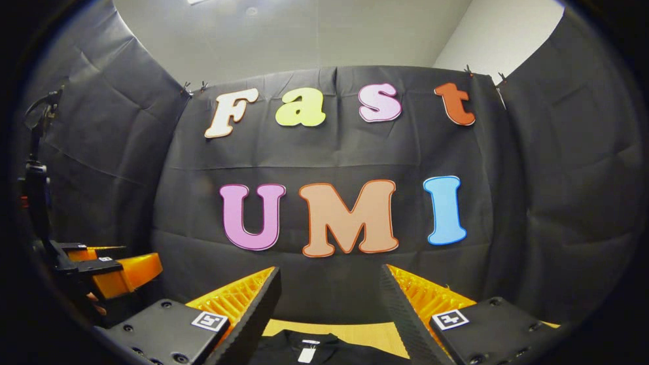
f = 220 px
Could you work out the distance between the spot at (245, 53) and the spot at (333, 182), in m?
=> 2.027 m
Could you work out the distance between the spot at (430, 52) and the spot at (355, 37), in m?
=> 0.924 m
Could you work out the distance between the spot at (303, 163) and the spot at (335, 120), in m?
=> 0.260 m
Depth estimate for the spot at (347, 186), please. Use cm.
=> 79.8 cm
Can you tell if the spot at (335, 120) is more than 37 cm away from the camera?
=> yes
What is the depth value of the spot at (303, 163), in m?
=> 0.852 m
